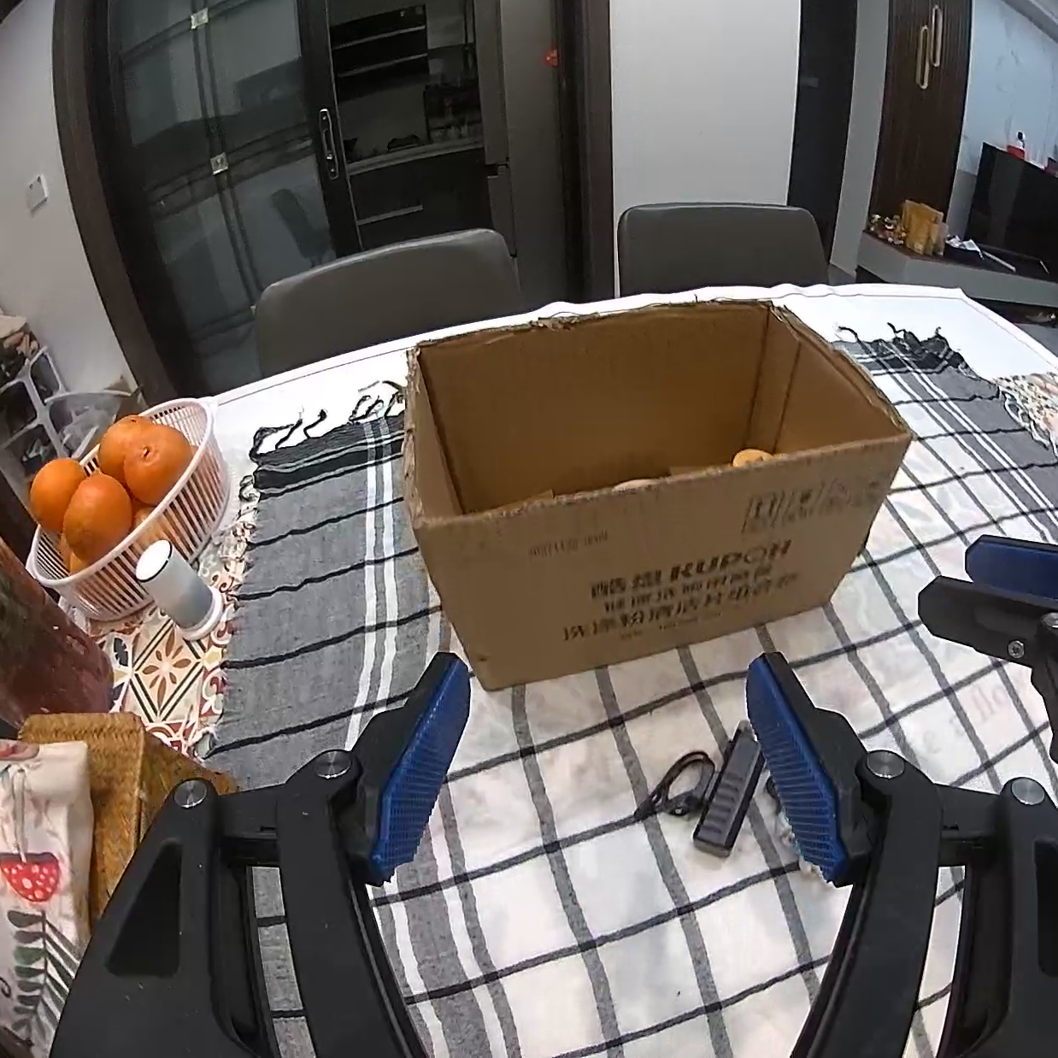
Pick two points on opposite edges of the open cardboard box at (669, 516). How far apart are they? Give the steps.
Physical size ≈ 20.2 cm
Edges: (624, 310), (697, 642)
Size in pixels = √((697 - 624)² + (642 - 310)²) = 340 px
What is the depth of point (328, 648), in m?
0.31
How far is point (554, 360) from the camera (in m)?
0.30
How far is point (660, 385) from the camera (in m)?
0.34
